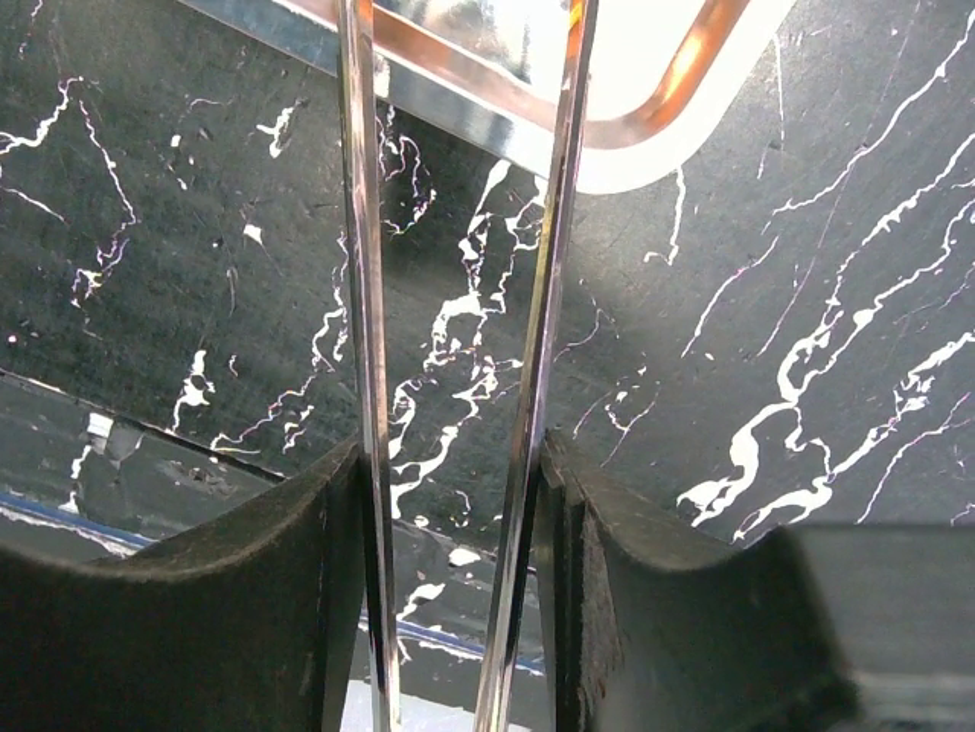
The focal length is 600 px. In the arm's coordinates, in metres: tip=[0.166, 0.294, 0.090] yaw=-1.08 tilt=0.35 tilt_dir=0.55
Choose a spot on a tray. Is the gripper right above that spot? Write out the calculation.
Tray: at (473, 67)
Where the gripper would land: (465, 310)
Error right in the picture ≈ 0.002 m
Error up in the picture ≈ 0.078 m
Picture right, in the arm's axes = (cos(yaw), sin(yaw)) = (cos(-1.08), sin(-1.08)) = (0.471, -0.882)
Picture up, in the arm's axes = (-sin(yaw), cos(yaw)) = (0.882, 0.471)
Move = error right · picture right + error up · picture up = 0.002 · (0.471, -0.882) + 0.078 · (0.882, 0.471) = (0.070, 0.035) m
Target = tip + move = (0.166, 0.294) + (0.070, 0.035) = (0.236, 0.329) m
Distance to move = √(0.070² + 0.035²) = 0.078 m
Lined up (within 0.02 m)? 0.078 ≥ 0.02, so no
